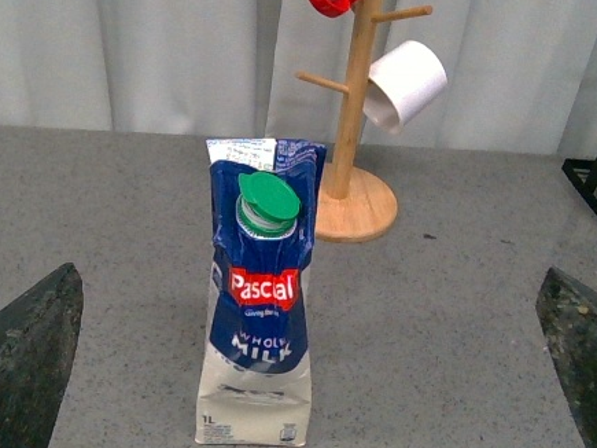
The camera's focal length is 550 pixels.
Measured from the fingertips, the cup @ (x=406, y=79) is 17.6 in away.
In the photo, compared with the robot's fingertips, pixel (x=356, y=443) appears lower.
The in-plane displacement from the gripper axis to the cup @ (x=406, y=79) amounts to 5.2 in right and 4.1 in down.
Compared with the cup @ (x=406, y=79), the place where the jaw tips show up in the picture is lower.
